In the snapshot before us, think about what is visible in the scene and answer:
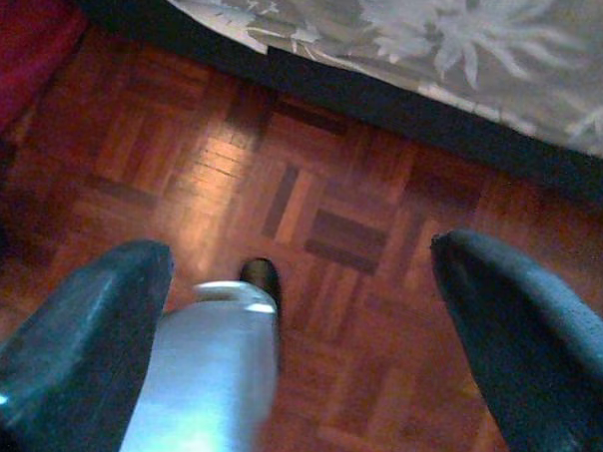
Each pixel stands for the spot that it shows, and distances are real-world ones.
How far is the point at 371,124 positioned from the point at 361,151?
0.050 meters

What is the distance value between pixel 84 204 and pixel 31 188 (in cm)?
8.9

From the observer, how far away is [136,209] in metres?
0.672

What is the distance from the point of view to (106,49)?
2.201ft

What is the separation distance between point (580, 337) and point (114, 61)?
0.766 metres

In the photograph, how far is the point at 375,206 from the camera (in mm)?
684

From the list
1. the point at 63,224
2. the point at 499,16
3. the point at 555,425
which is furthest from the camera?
the point at 63,224

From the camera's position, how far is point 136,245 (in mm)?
88

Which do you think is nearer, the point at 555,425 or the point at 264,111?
the point at 555,425

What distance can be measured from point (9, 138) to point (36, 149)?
0.145 feet

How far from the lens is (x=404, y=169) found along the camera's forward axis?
27.33 inches

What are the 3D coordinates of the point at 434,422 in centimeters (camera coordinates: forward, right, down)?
(69.4, 22.8, 33.7)

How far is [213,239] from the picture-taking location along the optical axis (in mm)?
676

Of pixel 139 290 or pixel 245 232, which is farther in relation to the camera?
pixel 245 232

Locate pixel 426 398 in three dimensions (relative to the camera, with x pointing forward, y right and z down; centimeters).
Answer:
(69.3, 21.4, 29.5)

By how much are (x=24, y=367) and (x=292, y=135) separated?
25.64 inches

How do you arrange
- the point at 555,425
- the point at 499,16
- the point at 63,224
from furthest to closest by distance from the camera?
the point at 63,224, the point at 499,16, the point at 555,425

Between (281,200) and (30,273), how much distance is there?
42.6cm

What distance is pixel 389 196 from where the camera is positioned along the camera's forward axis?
682mm

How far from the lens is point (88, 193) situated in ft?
2.195

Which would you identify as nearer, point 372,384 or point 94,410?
point 94,410

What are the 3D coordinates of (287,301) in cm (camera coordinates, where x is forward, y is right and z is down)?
(67.6, -2.4, 12.6)

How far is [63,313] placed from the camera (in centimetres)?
6.4
